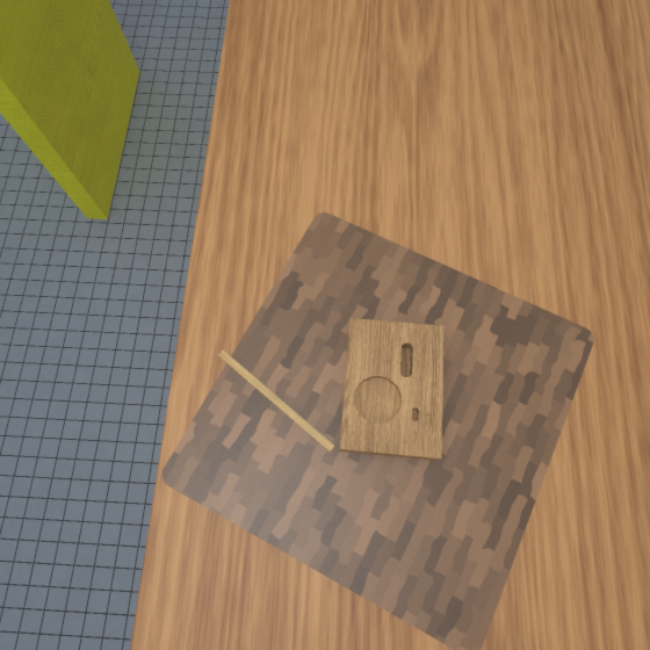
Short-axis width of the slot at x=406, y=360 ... 0.014 m
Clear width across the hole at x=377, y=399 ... 0.055 m
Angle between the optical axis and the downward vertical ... 20°
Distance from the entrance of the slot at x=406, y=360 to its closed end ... 0.020 m
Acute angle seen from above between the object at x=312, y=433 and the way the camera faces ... 48°
